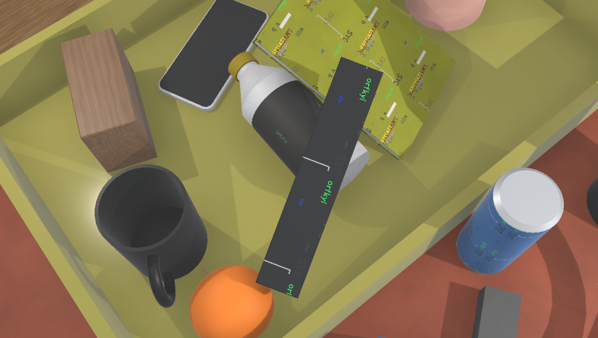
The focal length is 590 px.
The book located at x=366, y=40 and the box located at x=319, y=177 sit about 0.18 metres from each other.
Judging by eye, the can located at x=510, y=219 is 0.44 metres from the camera.
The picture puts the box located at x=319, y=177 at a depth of 0.47 metres.
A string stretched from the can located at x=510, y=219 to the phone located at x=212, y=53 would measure 0.37 metres.
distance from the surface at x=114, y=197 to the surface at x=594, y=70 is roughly 0.52 metres
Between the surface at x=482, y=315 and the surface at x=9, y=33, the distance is 1.45 metres.
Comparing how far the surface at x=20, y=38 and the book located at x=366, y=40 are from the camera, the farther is the surface at x=20, y=38.
